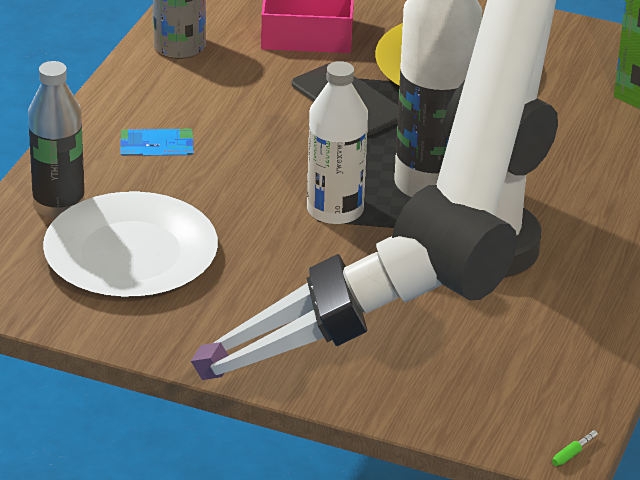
Input: Please report the distance between the lens and point (217, 181).
1: 1.40 metres 2: 0.68 metres 3: 2.87 metres
Output: 3
Input: How far away does point (617, 62) sit from the point where this was shot?
1: 3.09 metres 2: 1.55 metres
Output: 1
Input: Which of the cube at pixel (208, 359) and the bin at pixel (307, 25) is the camera farther from?
1: the bin 2: the cube
Output: 1
Input: What's the distance to point (122, 257) from the camera position?
1: 4.44 metres 2: 2.74 metres
Output: 2
Input: Tell me how far into the scene the plug at pixel (572, 449) sits, measured from the camera.
1: 23.83 metres 2: 2.49 metres 3: 5.28 metres 4: 11.22 metres
Output: 2
